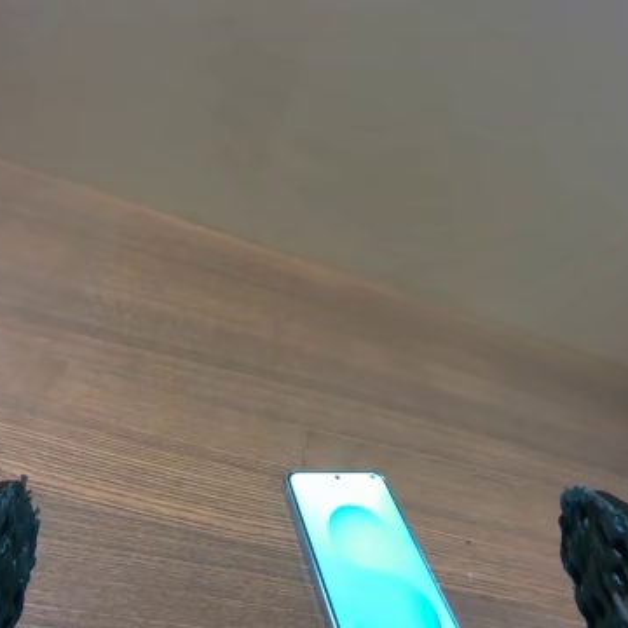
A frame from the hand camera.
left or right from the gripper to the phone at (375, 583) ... right
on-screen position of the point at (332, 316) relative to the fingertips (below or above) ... above
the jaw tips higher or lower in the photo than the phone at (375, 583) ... higher
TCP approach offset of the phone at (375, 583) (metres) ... 0.13
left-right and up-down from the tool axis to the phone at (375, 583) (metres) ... 0.04 right, then 0.18 down
